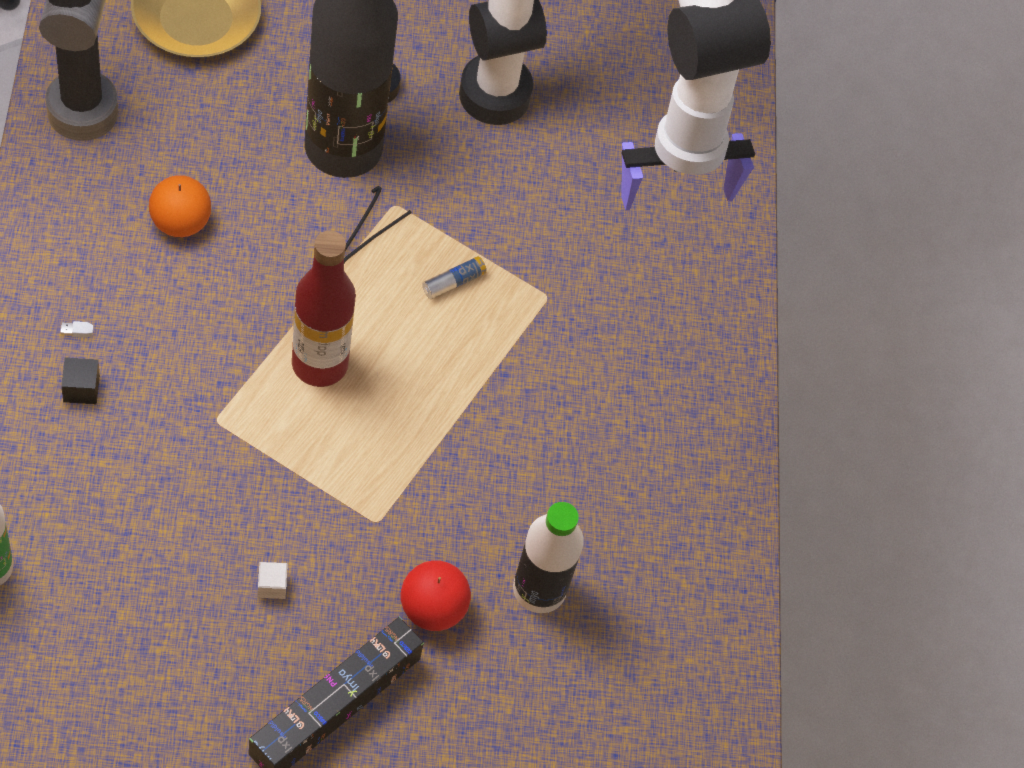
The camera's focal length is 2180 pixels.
The distance between the lens and the plug at (77, 329) is 2.28 m.
In camera coordinates, the bottle at (324, 315) has a depth of 2.17 m.
The box at (336, 697) lies at roughly 2.08 m from the camera.
distance from the plug at (77, 329) to the spot at (417, 26) is roughly 0.56 m
Straight-line distance, the box at (336, 697) to the spot at (131, 176): 0.66 m.
Between the spot at (131, 176) and the spot at (918, 161), the one that lies farther from the camera is the spot at (918, 161).
